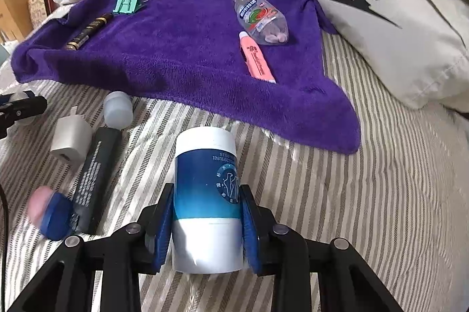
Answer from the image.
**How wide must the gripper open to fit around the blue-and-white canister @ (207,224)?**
3 cm

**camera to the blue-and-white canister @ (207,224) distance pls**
8 cm

